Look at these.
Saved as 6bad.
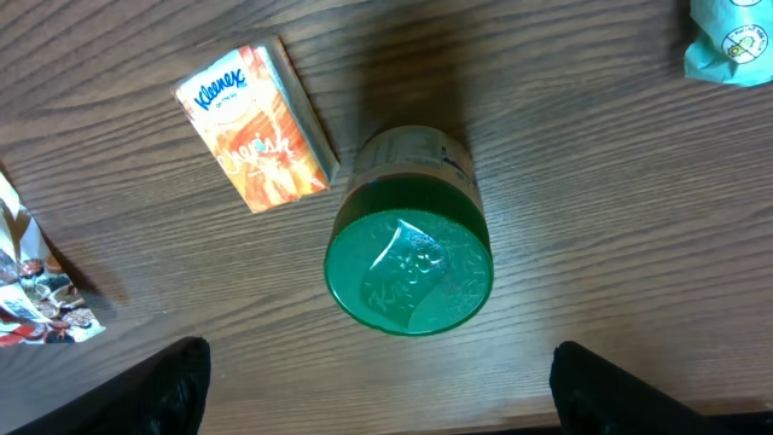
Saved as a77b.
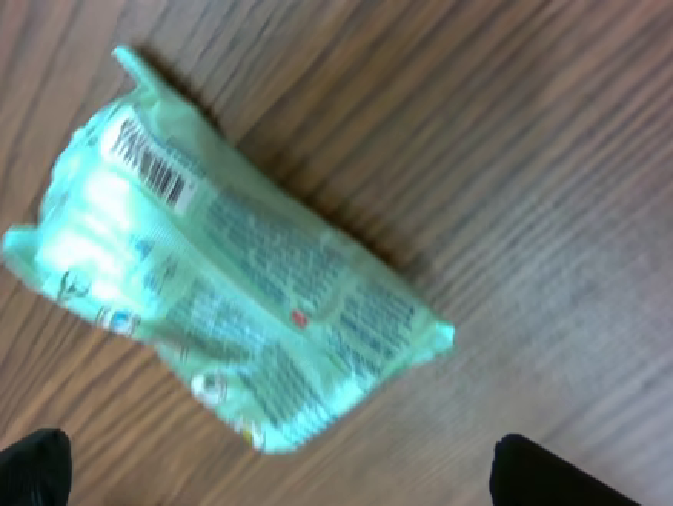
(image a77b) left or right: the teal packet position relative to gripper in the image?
left
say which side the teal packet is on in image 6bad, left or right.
right
